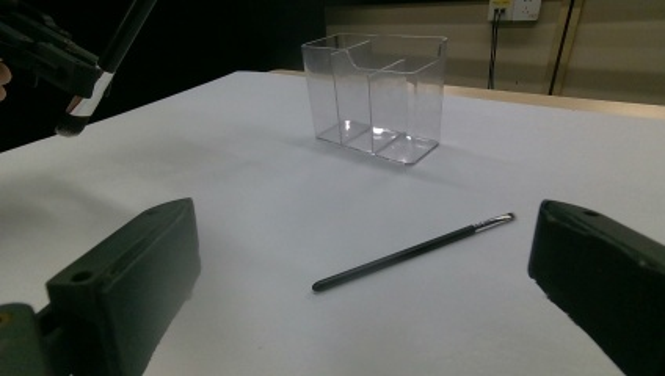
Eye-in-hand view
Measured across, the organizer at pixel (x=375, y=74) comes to 132 mm.
